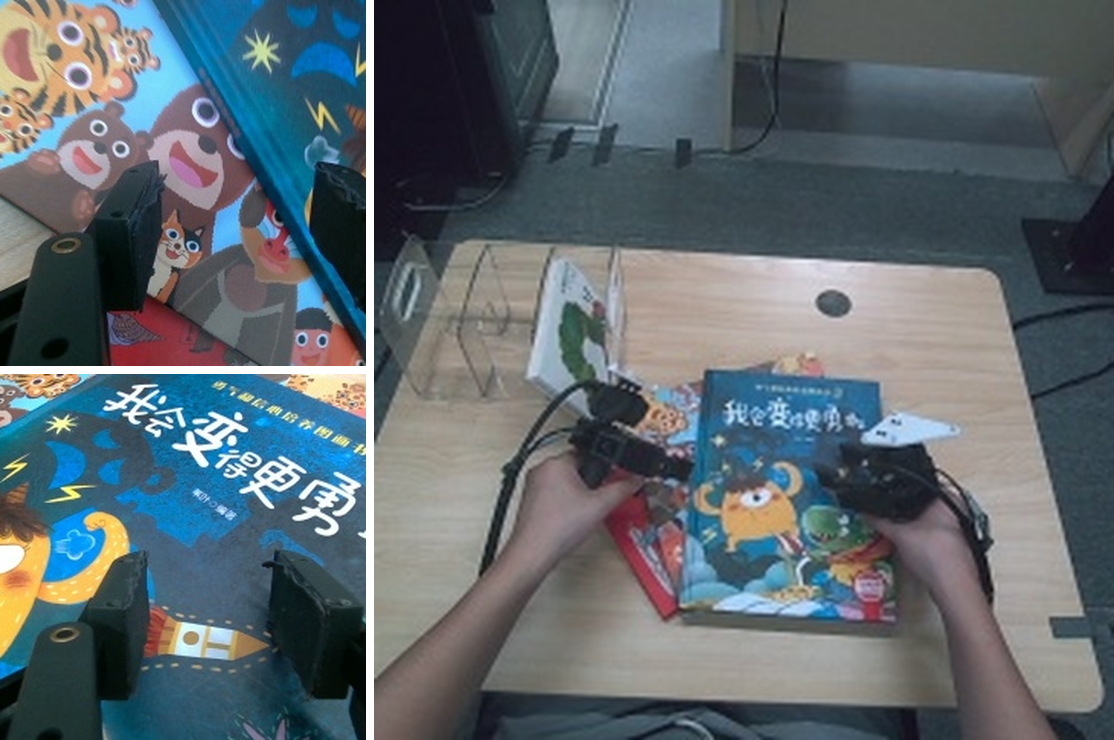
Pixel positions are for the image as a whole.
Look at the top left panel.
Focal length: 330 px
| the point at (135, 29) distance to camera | 122 millimeters. |
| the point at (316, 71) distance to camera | 135 millimeters. |
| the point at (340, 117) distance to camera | 135 millimeters. |
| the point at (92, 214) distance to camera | 106 millimeters. |
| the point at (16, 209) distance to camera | 120 millimeters. |
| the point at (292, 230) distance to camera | 125 millimeters. |
